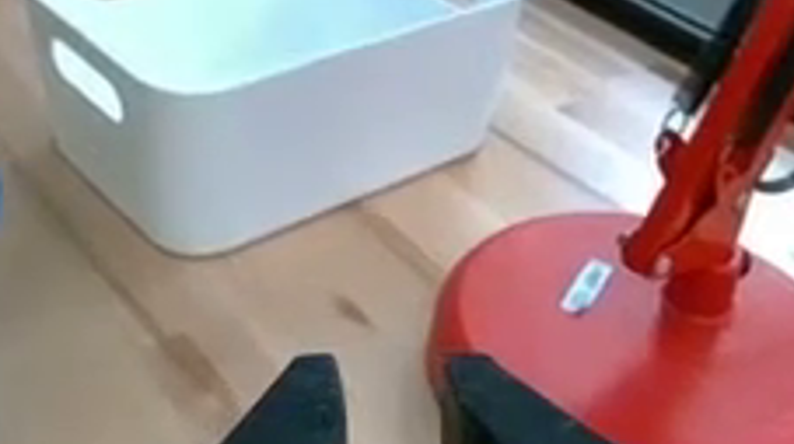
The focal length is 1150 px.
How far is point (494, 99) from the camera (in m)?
0.52
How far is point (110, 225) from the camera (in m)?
0.48
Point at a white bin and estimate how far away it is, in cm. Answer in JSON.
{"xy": [267, 85], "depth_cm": 42.5}
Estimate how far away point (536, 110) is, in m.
0.58
